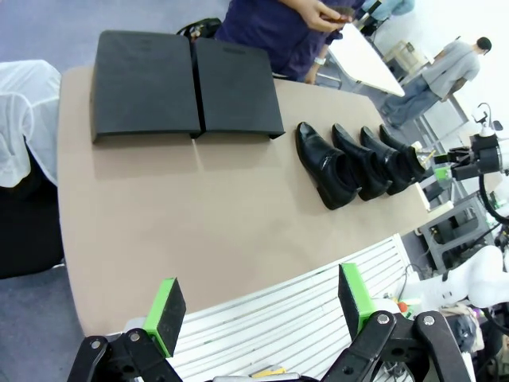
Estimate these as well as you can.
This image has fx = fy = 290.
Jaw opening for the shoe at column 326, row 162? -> It's about 10.6 cm across.
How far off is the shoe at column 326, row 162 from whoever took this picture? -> That's 72.2 cm.
